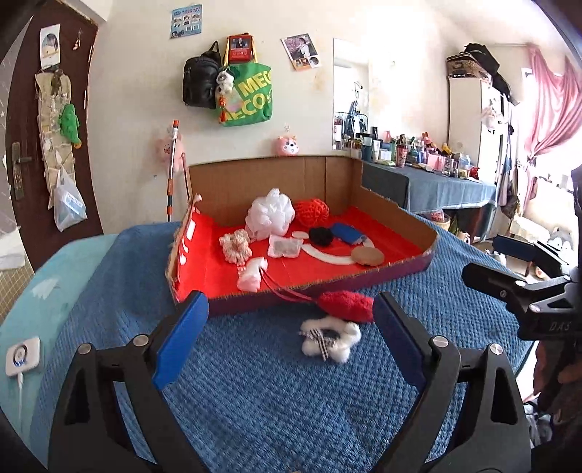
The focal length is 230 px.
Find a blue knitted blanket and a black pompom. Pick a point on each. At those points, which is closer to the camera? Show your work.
Blue knitted blanket: at (255, 406), depth ~ 14.3 cm
Black pompom: at (320, 235), depth ~ 38.1 cm
Depths: 14.3 < 38.1
Closer: blue knitted blanket
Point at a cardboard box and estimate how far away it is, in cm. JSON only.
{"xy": [229, 186], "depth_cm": 42.7}
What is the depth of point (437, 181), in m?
1.018
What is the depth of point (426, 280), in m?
0.289
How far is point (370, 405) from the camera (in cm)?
13.7
